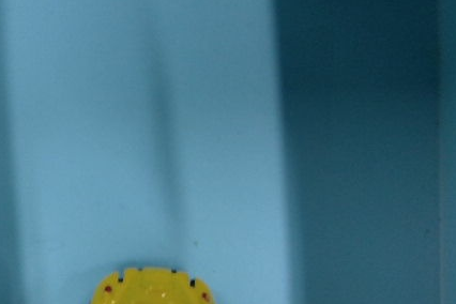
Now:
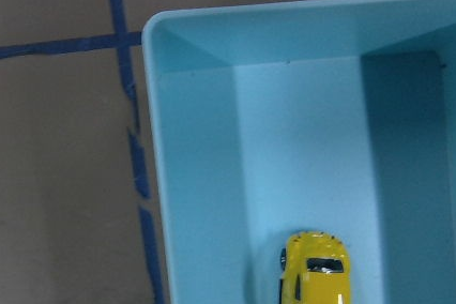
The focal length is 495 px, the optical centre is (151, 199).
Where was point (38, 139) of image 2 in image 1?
out of view
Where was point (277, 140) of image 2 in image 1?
[92, 116]
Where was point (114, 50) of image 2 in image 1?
out of view
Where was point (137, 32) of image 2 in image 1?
out of view
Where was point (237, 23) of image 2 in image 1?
out of view
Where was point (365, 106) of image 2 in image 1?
[277, 50]
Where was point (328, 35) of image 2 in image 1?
out of view
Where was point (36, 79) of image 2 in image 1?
out of view
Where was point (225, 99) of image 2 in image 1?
out of view
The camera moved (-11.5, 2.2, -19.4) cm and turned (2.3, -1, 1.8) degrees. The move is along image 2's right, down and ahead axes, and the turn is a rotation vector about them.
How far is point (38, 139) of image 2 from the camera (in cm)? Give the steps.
Same point in image 1: out of view, so can't triangulate
Depth by eye ≈ 37.0 cm
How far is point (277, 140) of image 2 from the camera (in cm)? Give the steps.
Same point in image 1: (92, 116)
Lens distortion: small
Without the rotation = (92, 116) rotated by (-2.3, 1, -1.8) degrees = (99, 138)
Parallax in x = 99 - 277 = -178 px
Pixels from centre = 99 - 151 = -52 px
Depth = (focal length × move right - pixels from centre × move ahead) / parallax = (495 × (-11.5) - (-52) × (-19.4)) / (-178) = (-5692.5 - 1008.8) / (-178) = -6701.3 / (-178) = 37.6 cm
